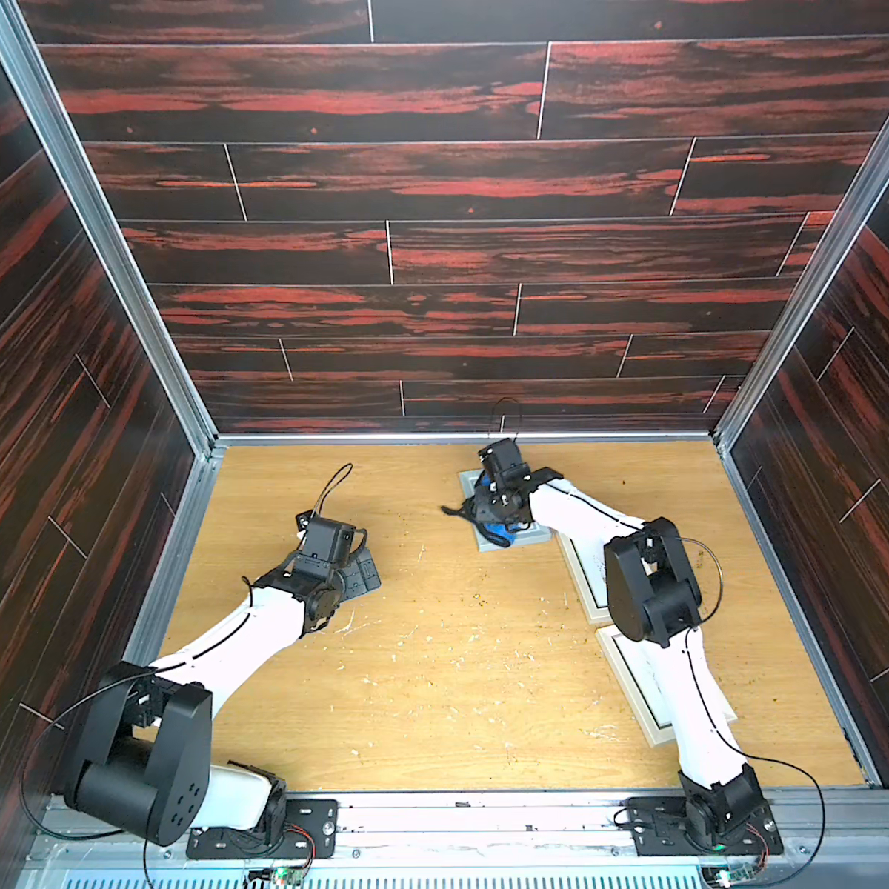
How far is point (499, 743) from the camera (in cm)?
82.5
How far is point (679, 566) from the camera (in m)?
0.641
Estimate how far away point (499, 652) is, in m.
0.917
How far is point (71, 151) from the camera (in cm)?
78.3
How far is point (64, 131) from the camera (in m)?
0.771
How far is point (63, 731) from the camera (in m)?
0.804
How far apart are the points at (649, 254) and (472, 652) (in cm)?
73.5
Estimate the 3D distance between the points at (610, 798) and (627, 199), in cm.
89.9
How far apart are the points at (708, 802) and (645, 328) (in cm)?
79.0
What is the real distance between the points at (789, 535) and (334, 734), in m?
0.904
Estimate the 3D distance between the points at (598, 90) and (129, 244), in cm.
76.8
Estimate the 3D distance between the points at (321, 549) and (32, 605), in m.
0.418
